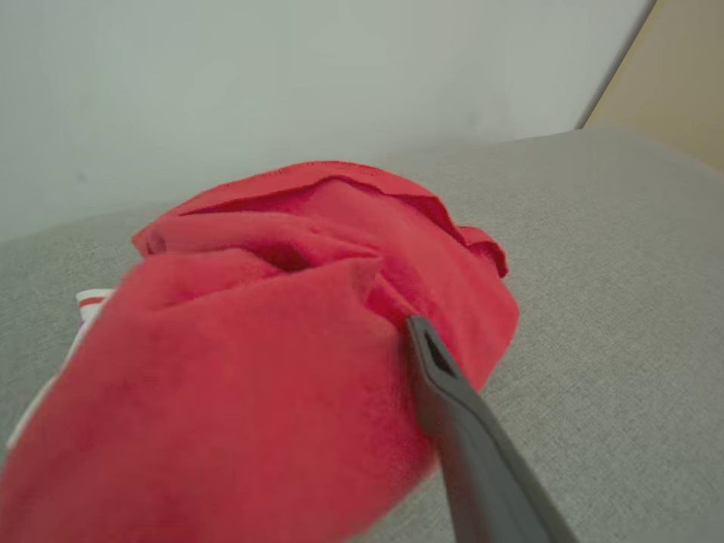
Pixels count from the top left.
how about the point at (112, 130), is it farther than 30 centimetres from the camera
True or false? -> true
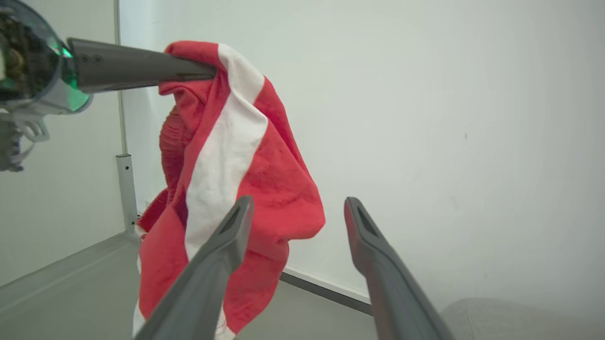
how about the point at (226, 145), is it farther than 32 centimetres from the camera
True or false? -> false
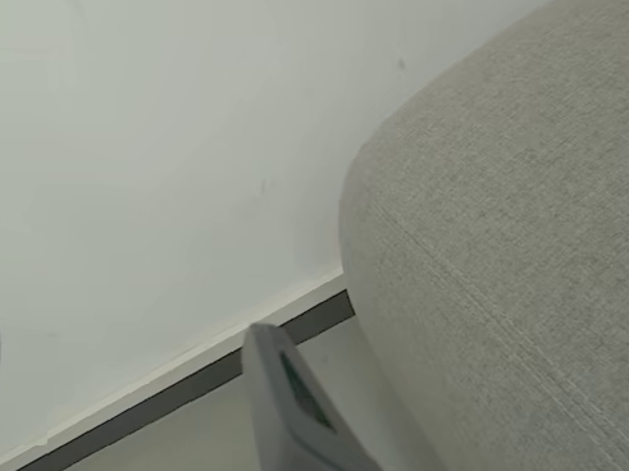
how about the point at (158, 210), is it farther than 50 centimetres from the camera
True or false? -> true
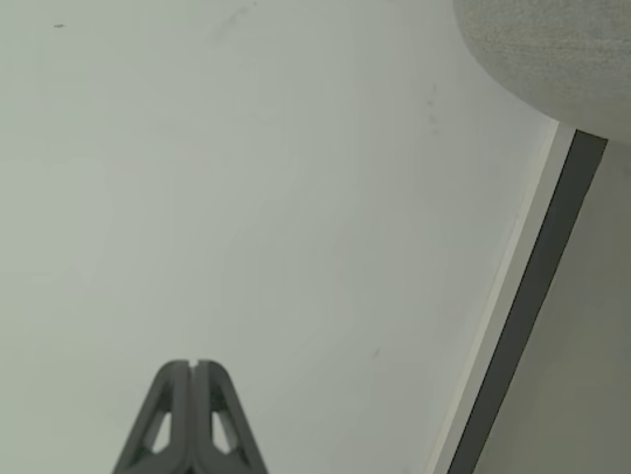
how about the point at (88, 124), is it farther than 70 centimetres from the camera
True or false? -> false
